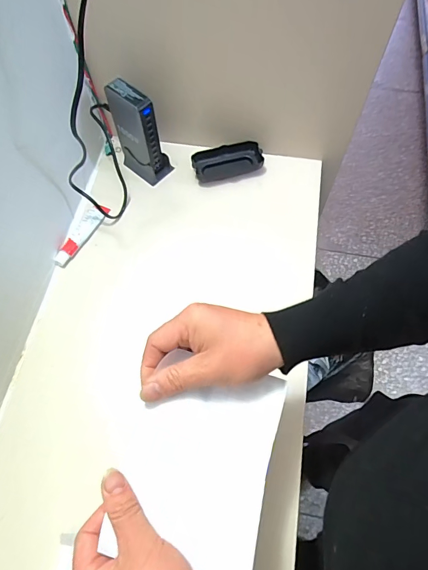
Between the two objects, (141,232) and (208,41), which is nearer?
(208,41)

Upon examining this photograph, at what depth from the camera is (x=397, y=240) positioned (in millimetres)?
1621

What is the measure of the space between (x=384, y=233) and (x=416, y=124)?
2.502 feet

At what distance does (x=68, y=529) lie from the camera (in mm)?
435

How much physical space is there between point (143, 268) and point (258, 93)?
0.323 m

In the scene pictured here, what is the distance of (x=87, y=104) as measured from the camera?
58.8 cm

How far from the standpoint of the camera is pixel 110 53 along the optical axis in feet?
1.725

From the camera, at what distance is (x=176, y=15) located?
47.1cm

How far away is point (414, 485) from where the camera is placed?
23.5 cm

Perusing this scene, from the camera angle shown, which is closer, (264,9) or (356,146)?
(264,9)

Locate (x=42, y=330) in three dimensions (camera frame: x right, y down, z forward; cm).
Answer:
(-23.6, 6.2, 53.0)

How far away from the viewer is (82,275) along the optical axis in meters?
0.564

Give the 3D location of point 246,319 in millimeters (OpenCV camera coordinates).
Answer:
(27, 29, 318)

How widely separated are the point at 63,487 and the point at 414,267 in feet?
1.477

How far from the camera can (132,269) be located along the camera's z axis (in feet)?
1.945

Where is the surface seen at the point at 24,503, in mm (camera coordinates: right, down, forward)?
(-214, 247, 435)

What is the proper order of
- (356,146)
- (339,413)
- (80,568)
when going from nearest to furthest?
(80,568), (339,413), (356,146)

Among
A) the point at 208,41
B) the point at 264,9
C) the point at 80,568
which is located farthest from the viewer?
the point at 208,41

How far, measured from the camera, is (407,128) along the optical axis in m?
1.935

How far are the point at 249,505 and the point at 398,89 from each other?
238.6 centimetres

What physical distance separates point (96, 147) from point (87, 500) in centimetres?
52.2

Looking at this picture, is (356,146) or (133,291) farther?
(356,146)

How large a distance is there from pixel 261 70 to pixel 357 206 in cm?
123.6
